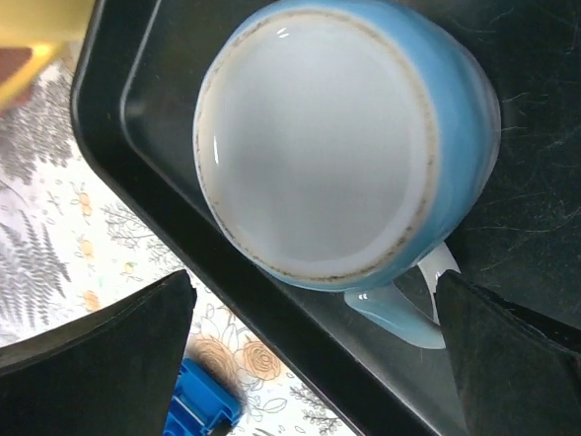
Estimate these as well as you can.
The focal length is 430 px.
### To centre the flowery cloth at pixel (28,250), which direction would be counterproductive to pan, right or left?
right

### Starting at the middle of the photo, does the path to the flowery cloth at pixel (28,250) head away from or towards the right border?
away from

